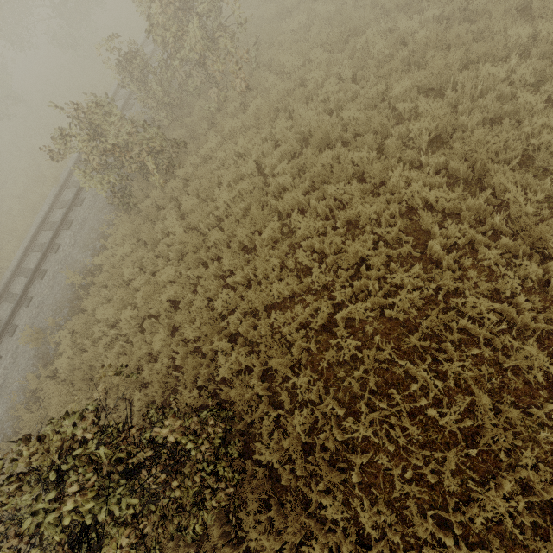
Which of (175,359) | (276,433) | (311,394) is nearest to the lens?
(276,433)

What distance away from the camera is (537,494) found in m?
3.68

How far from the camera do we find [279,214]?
24.5 ft

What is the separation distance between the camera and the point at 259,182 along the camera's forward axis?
7.84 metres

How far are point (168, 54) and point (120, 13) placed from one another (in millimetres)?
19110

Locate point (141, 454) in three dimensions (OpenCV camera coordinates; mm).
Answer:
(-1459, 1915, 2982)

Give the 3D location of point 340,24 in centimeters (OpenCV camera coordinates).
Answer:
(203, -796, 873)

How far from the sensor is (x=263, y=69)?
33.2 feet

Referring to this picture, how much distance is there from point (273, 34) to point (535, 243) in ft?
36.7

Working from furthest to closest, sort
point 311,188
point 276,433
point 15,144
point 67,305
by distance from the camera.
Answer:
point 15,144 → point 67,305 → point 311,188 → point 276,433

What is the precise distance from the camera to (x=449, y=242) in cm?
515

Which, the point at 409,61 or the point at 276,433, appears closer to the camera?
the point at 276,433

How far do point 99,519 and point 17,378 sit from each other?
28.6ft

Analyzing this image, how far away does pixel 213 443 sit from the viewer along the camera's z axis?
4.49m

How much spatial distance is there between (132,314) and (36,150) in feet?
52.9

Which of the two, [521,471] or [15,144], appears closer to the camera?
[521,471]

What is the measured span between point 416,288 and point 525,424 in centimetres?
251

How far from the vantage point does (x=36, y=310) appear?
9.46 m

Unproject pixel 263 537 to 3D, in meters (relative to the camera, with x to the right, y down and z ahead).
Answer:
(-0.20, 4.13, 4.37)

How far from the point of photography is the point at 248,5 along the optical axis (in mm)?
12500

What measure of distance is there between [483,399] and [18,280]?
14.7 m

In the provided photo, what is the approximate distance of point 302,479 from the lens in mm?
4832

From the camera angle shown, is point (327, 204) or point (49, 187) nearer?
point (327, 204)
